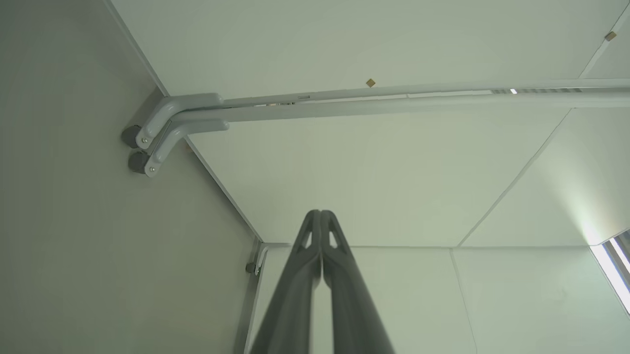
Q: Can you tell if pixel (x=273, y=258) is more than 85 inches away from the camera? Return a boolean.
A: False
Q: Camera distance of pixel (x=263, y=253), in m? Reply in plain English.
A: In camera coordinates, pixel (x=263, y=253) has a depth of 0.955 meters.
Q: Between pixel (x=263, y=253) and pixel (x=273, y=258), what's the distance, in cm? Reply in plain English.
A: Measured in 3D, the distance from pixel (x=263, y=253) to pixel (x=273, y=258) is 5.3 centimeters.
